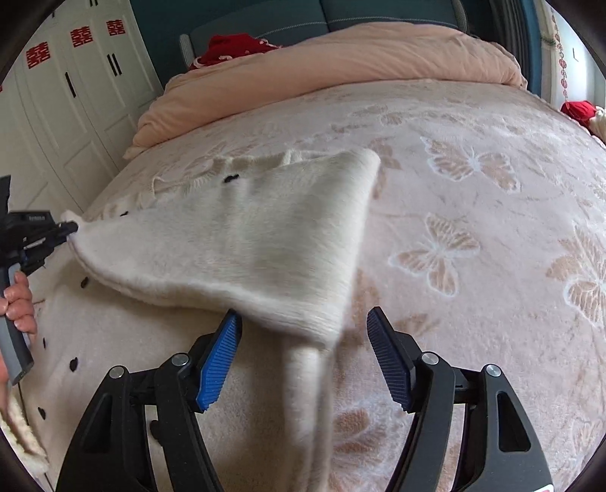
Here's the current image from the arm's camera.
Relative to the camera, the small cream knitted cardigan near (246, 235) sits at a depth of 15.9 centimeters.
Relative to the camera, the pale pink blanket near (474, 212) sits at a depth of 15.5 centimeters.
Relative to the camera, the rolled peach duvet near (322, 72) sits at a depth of 53.3 centimeters.
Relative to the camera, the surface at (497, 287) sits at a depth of 10.8 centimeters.
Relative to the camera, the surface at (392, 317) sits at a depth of 11.9 centimeters.
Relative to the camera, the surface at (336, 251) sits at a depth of 12.6 centimeters.
